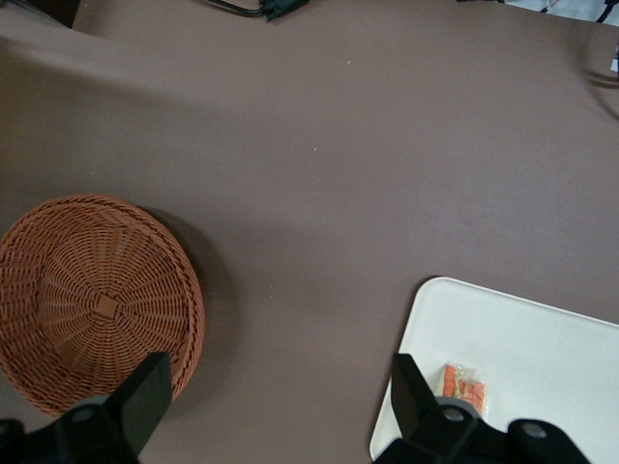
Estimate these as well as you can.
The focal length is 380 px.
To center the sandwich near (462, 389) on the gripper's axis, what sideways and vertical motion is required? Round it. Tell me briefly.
It's 19 cm right and 17 cm down.
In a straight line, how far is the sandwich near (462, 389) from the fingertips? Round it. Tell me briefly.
Distance is 36 cm.
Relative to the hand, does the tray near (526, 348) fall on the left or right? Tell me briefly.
Right for the tray near (526, 348).
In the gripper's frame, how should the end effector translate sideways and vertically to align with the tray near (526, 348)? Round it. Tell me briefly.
It's 28 cm right and 13 cm down.
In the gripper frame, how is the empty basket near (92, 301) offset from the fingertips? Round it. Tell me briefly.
You'd move 28 cm left, 9 cm down and 32 cm forward.
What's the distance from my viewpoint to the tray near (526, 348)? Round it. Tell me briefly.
That's 46 cm.
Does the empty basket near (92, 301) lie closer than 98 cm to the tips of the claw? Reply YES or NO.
YES
